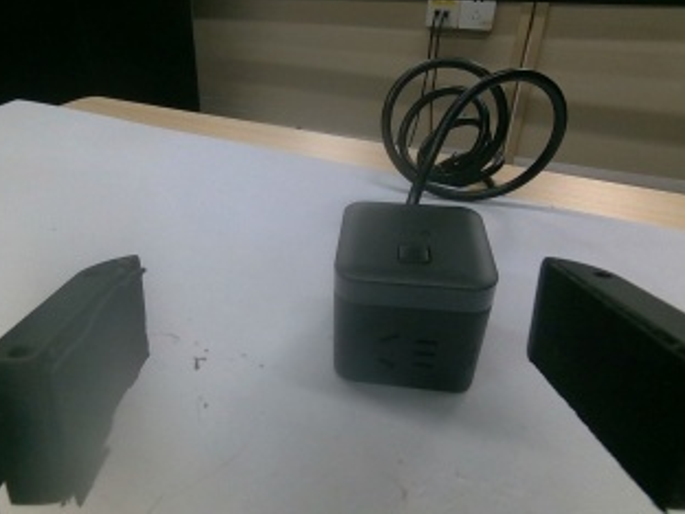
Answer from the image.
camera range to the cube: 17.2 centimetres.
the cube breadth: 5.7 centimetres.
